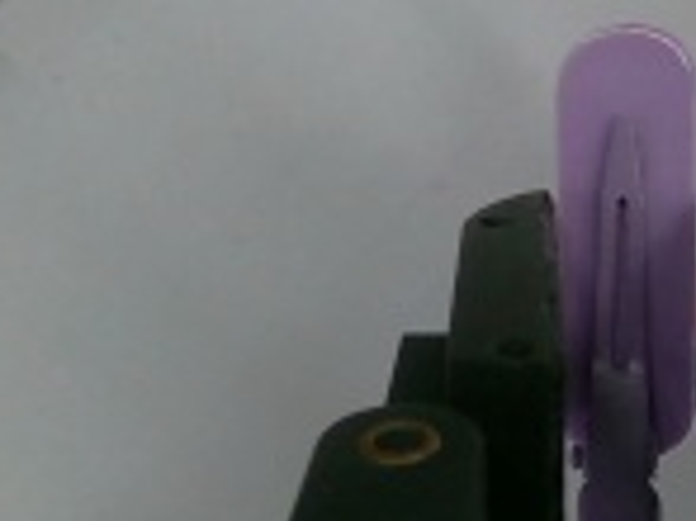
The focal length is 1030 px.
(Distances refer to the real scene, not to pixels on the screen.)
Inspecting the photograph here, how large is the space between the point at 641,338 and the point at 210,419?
92 millimetres

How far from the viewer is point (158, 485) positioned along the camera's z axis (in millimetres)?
165

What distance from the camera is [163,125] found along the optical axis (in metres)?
0.16

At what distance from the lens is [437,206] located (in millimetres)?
152

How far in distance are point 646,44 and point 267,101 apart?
0.279ft

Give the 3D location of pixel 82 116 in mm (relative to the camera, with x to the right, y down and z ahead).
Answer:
(-39, -22, 167)

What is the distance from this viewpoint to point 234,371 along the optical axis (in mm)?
161

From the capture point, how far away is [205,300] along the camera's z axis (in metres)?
0.16

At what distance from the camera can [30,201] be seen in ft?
0.56

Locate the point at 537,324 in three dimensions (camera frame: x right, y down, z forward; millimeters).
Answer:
(15, 5, 79)

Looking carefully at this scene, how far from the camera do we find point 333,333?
0.16 metres

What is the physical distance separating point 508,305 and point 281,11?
0.09m

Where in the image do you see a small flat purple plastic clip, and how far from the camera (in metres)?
(632, 196), 0.083 metres

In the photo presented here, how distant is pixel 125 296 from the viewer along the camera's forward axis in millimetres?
166

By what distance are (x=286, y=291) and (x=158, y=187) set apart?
1.00 inches
